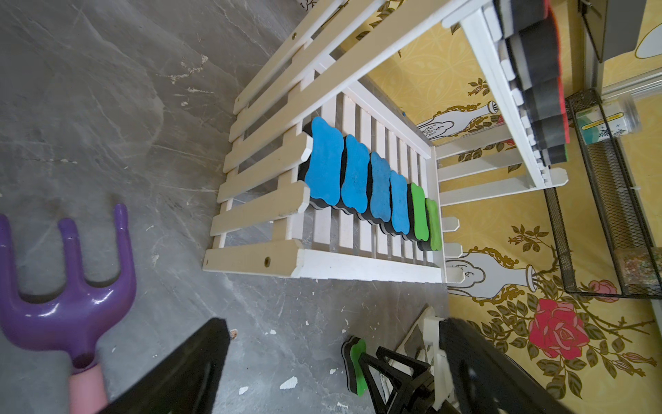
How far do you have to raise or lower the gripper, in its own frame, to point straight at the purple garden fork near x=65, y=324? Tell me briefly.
Move 6.9 centimeters down.
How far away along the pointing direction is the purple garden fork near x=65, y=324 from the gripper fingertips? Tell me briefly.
I'd say 5.4 centimeters.
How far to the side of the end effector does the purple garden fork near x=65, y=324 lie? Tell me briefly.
Just about 20.2 centimeters left.
